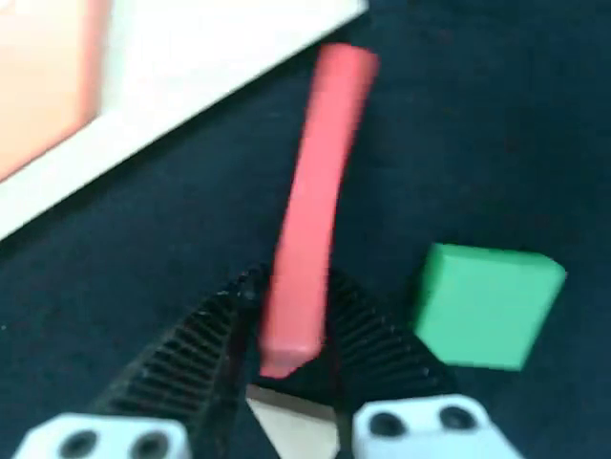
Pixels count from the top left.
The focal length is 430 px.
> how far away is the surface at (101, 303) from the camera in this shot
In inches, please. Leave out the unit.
4.7
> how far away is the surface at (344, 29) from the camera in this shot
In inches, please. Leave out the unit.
3.8
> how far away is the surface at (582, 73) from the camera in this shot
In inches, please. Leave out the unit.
4.1
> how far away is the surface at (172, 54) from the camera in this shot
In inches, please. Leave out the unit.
3.7
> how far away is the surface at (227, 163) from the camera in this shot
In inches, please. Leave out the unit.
4.2
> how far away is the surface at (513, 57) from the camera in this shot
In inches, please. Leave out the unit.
4.0
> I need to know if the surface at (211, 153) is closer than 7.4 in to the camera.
Yes
